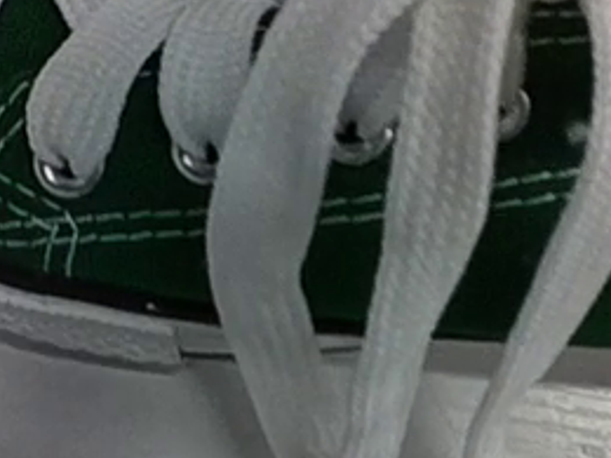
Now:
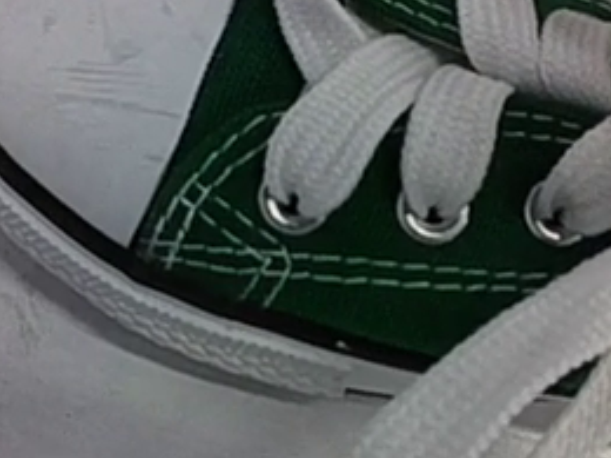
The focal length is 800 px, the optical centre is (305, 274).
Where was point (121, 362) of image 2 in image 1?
out of view
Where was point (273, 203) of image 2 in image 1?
[48, 168]
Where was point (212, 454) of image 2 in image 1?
[69, 429]
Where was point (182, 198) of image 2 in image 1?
out of view
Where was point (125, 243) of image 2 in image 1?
out of view
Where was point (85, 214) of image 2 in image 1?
out of view
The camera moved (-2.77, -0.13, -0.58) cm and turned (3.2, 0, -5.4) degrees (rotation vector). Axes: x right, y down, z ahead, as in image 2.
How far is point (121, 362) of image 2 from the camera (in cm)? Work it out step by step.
In image 1: out of view, so can't triangulate
Depth by eye: about 14.4 cm
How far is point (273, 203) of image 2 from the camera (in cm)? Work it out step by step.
In image 1: (48, 168)
Lens distortion: too large to triangulate
Depth by eye: about 10.4 cm
